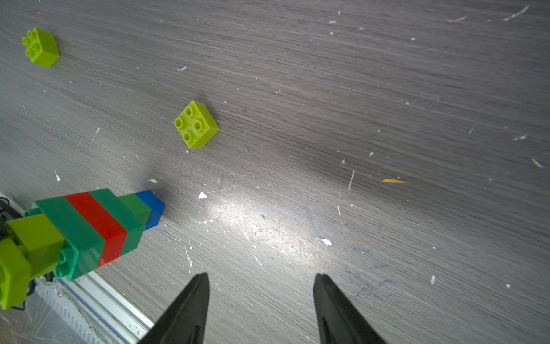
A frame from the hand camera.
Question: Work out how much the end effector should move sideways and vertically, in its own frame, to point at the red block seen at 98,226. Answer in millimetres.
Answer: Left 149 mm and down 28 mm

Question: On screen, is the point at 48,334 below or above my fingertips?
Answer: Below

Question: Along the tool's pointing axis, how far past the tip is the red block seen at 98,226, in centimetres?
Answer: ~7 cm

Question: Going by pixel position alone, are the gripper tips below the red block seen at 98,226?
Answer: Yes

